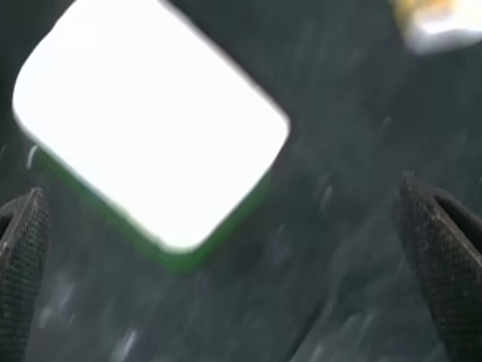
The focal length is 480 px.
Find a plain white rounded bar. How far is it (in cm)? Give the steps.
Location: (153, 112)
Edge pixels: (54, 24), (246, 209)
Span in the image = √((246 − 54)² + (209 − 24)²) = 267 px
Real span ≈ 9.6 cm
Distance from the camera = focal length × real span / span in the image = 480 × 9.6 / 267 = 17.3 cm
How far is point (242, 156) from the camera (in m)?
0.170
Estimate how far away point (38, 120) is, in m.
0.163
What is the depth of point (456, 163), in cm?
19.0
